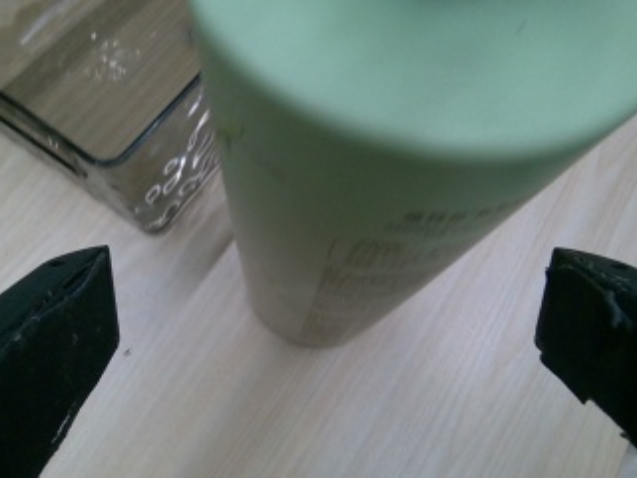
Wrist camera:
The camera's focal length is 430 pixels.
From where the picture was taken, the point at column 14, row 349 is about 5.8cm away.
Between the point at column 532, row 236 and the point at column 134, row 367, the nearer to the camera turns out to be the point at column 134, row 367.
Between the point at column 484, row 307 and the point at column 436, row 194, the lens is nearest to the point at column 436, row 194.
